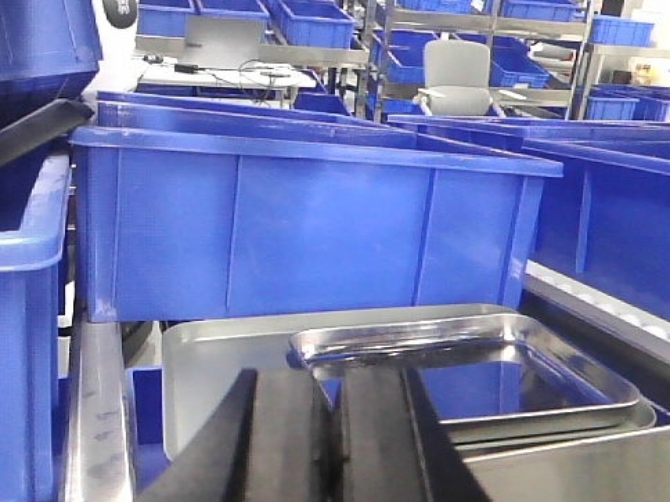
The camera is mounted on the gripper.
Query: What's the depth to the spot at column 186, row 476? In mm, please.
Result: I'd say 88 mm.
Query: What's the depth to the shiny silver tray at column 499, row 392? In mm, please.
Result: I'd say 573 mm.
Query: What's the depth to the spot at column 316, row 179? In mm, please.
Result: I'd say 639 mm.
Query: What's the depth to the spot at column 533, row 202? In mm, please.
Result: I'd say 733 mm.
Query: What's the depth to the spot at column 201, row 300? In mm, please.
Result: I'd say 638 mm.
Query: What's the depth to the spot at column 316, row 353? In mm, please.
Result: I'd say 618 mm.
